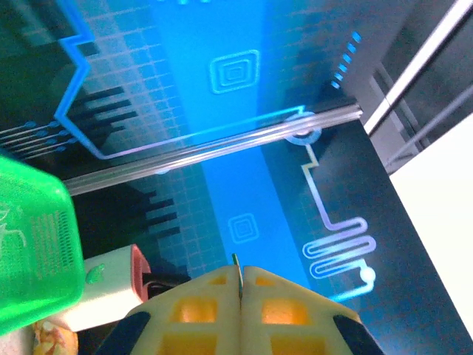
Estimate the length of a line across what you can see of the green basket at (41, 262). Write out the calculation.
Real size ≈ 27.0 cm
Edges: (42, 172), (42, 318)
Apparent size = 318 − 172 = 146 px
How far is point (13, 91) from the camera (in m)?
0.514
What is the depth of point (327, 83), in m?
0.773
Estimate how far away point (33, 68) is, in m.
0.485
